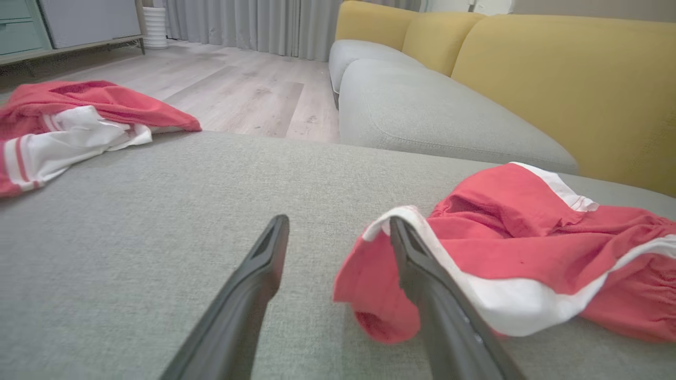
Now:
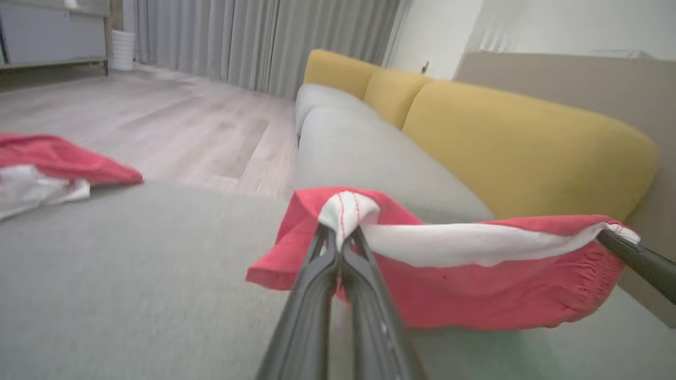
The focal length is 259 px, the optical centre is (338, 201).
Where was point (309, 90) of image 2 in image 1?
[343, 45]
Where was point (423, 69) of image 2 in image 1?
[471, 8]
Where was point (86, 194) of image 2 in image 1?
[148, 138]
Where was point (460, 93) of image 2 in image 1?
[524, 24]
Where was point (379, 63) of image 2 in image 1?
[416, 10]
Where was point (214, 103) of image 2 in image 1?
[247, 71]
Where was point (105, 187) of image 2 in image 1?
[165, 134]
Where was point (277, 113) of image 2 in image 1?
[310, 76]
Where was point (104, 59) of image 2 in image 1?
[140, 37]
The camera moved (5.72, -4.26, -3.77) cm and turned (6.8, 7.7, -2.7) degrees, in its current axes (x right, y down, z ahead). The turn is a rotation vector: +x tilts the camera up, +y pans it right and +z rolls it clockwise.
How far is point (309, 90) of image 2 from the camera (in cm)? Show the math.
Match in image 1: (343, 45)
Lens distortion: small
Without the rotation = (343, 45) rotated by (-6.8, -7.7, 2.7) degrees = (315, 83)
Disparity in y = 83 - 90 = -7 px, too small to triangulate
Depth ≈ 213.0 cm
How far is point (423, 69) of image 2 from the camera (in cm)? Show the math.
Match in image 1: (471, 8)
Lens distortion: too large to triangulate
Depth ≈ 220.0 cm
